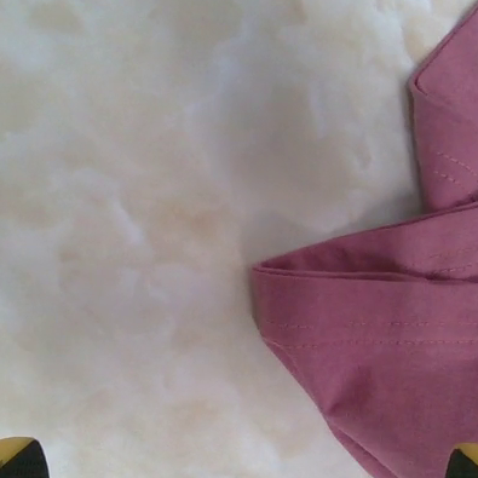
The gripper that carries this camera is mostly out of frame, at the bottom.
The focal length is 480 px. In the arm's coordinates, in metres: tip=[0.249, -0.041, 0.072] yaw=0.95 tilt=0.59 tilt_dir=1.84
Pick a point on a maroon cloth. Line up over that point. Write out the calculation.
Maroon cloth: at (476, 322)
Spot straight below the gripper: (168, 397)
Gap right in the picture ≈ 0.104 m
Gap up in the picture ≈ 0.023 m
Picture right, in the arm's axes = (cos(yaw), sin(yaw)) = (cos(0.95), sin(0.95)) = (0.582, 0.813)
Picture up, in the arm's axes = (-sin(yaw), cos(yaw)) = (-0.813, 0.582)
Move = gap right × picture right + gap up × picture up = 0.104 × (0.582, 0.813) + 0.023 × (-0.813, 0.582) = (0.042, 0.098) m
New position = tip + move = (0.249, -0.041) + (0.042, 0.098) = (0.291, 0.057) m
Length of the move = √(0.042² + 0.098²) = 0.107 m
Lined up before moving (within 0.02 m)? 0.107 ≥ 0.02, so no
